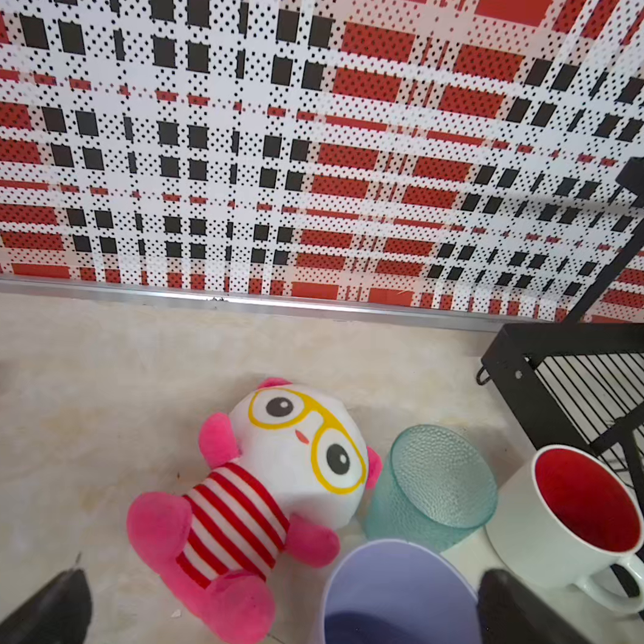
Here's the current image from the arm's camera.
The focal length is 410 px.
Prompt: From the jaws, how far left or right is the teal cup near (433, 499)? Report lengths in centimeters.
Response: For the fingers to line up with the teal cup near (433, 499), the hand should shift 10 cm right.

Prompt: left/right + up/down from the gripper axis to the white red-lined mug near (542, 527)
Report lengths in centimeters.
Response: The in-plane displacement from the gripper axis to the white red-lined mug near (542, 527) amounts to 20 cm right and 16 cm down.

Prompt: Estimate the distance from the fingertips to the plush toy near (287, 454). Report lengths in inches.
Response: Straight-line range from the fingertips to the plush toy near (287, 454): 8 in.

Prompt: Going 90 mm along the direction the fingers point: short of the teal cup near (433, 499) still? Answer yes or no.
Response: Yes.

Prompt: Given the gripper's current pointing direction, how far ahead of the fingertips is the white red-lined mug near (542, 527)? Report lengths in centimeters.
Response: For the fingertips to be even with the white red-lined mug near (542, 527), the arm must advance 16 cm.

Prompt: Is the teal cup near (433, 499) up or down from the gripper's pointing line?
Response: For pointing at the teal cup near (433, 499), the required vertical shift in the end effector's frame is down.

